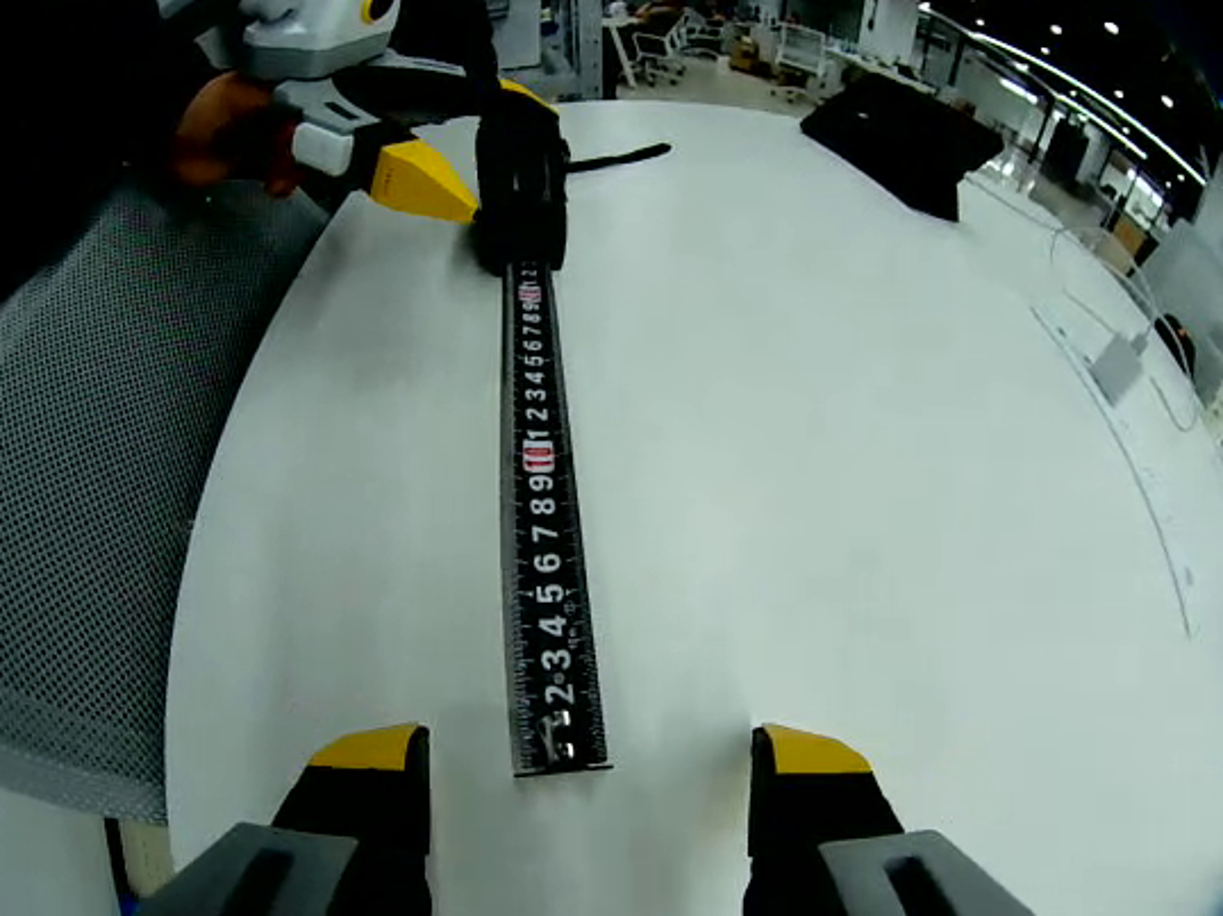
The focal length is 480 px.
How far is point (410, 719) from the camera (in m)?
0.13
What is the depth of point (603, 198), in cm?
28.7
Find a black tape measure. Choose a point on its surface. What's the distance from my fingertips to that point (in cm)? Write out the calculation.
Where the fingertips would meet: at (603, 713), depth ≈ 12.5 cm
Black tape measure: at (558, 733), depth ≈ 11.8 cm
Forward = object depth - fingertip depth = 11.8 - 12.5 = -0.7 cm
Right of the fingertips ≈ -1.2 cm
Down from the fingertips ≈ 0.3 cm
Distance = sqrt(forward^2 + right^2 + down^2) = sqrt((-0.7)^2 + (-1.2)^2 + 0.3^2) = 1.4 cm
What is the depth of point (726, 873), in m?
0.11
